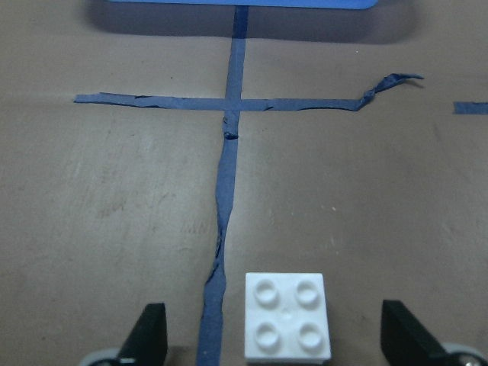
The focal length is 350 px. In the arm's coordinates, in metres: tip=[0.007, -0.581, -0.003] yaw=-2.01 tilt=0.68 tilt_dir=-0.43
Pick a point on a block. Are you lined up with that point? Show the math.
Block: pixel (287, 325)
Going straight down, the gripper lands at: (272, 312)
Offset right in the image ≈ 0.004 m
Offset up in the image ≈ -0.011 m
Image right, in the arm's axes = (cos(yaw), sin(yaw)) = (cos(-2.01), sin(-2.01)) = (-0.425, -0.905)
Image up, in the arm's axes = (-sin(yaw), cos(yaw)) = (0.905, -0.425)
Move = offset right * image right + offset up * image up = 0.004 * (-0.425, -0.905) + (-0.011) * (0.905, -0.425) = (-0.012, 0.001) m
New position = tip + move = (0.007, -0.581) + (-0.012, 0.001) = (-0.005, -0.580) m
Distance to move = sqrt((-0.012)^2 + 0.001^2) = 0.012 m
Lined up (within 0.02 m)? 0.012 < 0.02, so yes
